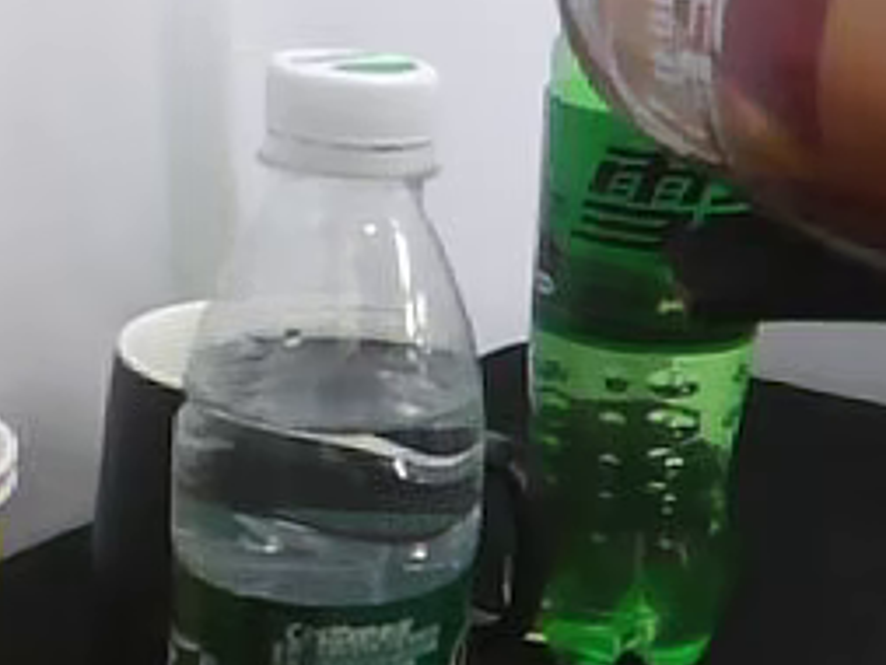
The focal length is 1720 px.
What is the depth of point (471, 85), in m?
0.687
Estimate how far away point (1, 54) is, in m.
0.465
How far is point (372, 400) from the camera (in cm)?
31.9
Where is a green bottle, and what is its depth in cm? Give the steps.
Pixel: (635, 421)
Endpoints: (526, 358), (750, 376)
Apparent size = √((750 − 526)² + (376 − 358)²) = 225 px
True size ≈ 6.3 cm
Depth = focal length × true size ÷ apparent size = 1720 × 6.3 ÷ 225 = 48.2 cm
